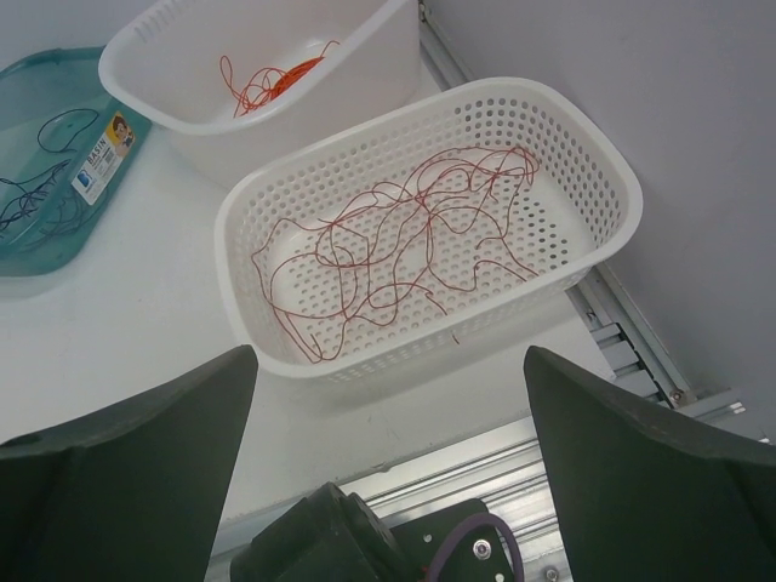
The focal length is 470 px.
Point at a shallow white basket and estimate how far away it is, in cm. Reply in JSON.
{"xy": [577, 215], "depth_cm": 46.5}
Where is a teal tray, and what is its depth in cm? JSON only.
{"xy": [39, 237], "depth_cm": 51.6}
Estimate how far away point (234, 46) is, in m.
0.641
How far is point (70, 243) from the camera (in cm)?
56.4
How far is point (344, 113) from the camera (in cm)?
50.1
